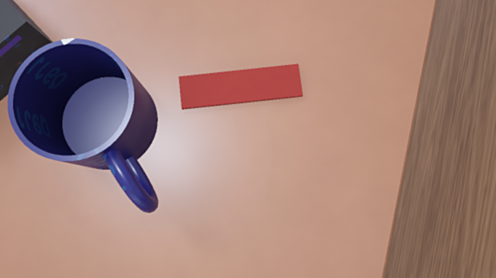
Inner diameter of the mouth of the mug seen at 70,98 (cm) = 7
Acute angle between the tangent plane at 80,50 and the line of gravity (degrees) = 0
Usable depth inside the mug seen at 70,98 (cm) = 7
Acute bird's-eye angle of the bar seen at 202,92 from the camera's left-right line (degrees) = 7
